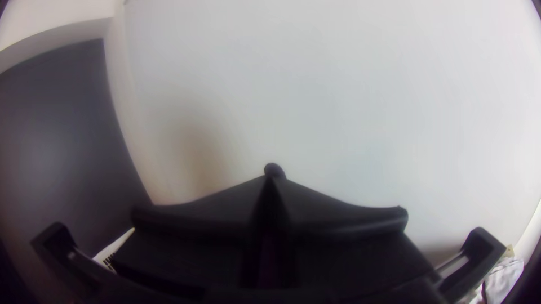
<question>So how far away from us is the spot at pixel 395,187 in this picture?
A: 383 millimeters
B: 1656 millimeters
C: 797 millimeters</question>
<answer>A: 383 millimeters</answer>
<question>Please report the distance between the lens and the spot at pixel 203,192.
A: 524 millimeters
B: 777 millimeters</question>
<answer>B: 777 millimeters</answer>
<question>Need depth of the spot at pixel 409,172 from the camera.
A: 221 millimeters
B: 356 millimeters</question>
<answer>B: 356 millimeters</answer>
